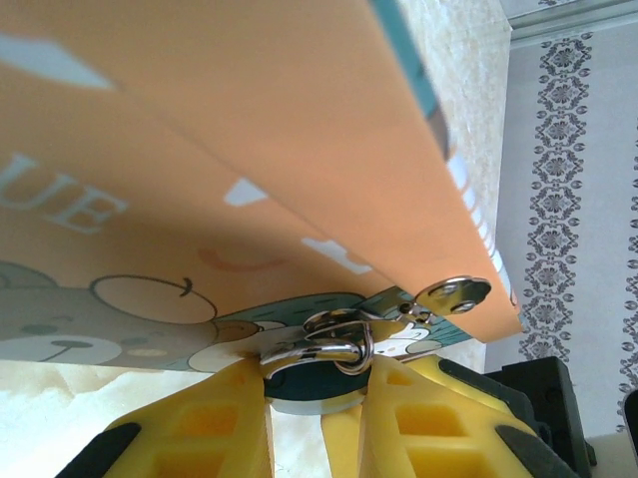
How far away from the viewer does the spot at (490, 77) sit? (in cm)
54.5 centimetres.
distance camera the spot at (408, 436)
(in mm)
61 millimetres.
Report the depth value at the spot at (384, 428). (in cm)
6.3 centimetres.
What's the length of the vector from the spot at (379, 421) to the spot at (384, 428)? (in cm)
0.2 centimetres.
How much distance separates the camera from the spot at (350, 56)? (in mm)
32 millimetres.
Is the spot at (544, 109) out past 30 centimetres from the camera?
Yes.
